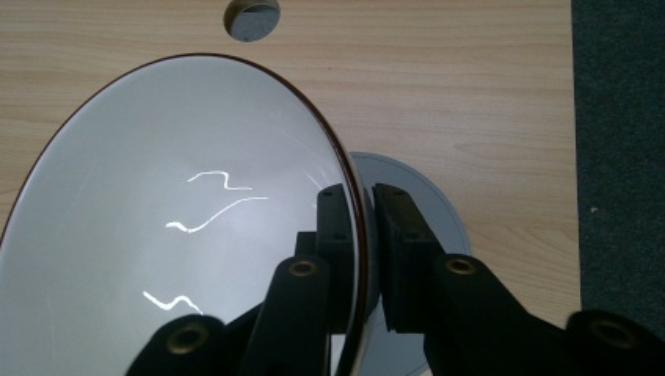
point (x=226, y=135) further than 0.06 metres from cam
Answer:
Yes.
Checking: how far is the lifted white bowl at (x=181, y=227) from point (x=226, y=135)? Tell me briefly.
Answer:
Roughly 0.057 metres.
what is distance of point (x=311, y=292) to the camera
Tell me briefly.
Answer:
Roughly 0.062 metres.
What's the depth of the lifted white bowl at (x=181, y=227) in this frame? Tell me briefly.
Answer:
Looks like 0.171 metres.
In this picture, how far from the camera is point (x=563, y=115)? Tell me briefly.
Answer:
Looks like 0.240 metres.
